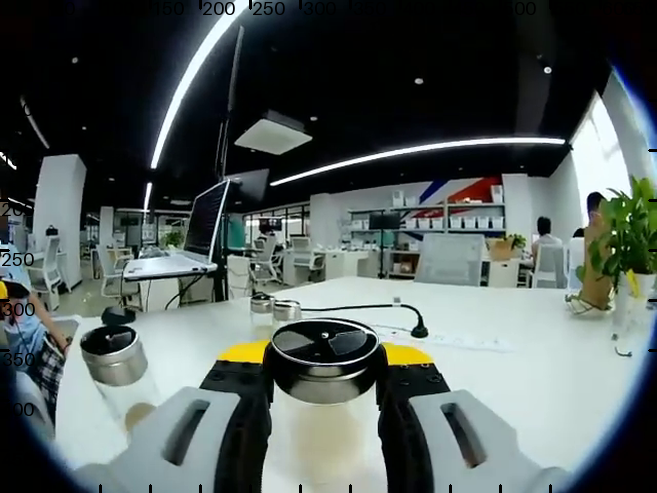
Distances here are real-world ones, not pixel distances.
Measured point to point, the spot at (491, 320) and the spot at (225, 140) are 1.00 m apart.
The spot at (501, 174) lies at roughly 3.54 m from the camera.
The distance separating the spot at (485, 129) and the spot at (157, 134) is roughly 5.36 m.
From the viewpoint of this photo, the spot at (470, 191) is 4.06 m away.
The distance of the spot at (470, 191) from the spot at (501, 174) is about 0.95 m.
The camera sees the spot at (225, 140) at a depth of 0.67 m.
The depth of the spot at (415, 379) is 0.07 m.
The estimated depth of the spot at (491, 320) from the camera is 0.39 m.
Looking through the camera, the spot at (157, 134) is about 2.22 m away.
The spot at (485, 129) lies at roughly 2.59 m from the camera.
